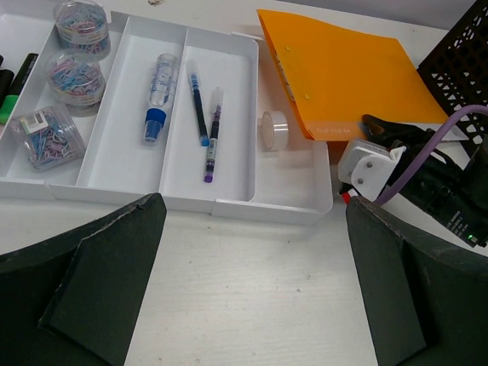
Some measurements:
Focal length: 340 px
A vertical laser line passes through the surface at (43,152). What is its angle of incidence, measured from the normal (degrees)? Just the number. 48
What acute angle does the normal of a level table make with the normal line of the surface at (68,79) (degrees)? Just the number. 9
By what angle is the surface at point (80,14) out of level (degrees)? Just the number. 2
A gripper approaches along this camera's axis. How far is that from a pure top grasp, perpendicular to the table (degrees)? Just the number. 28
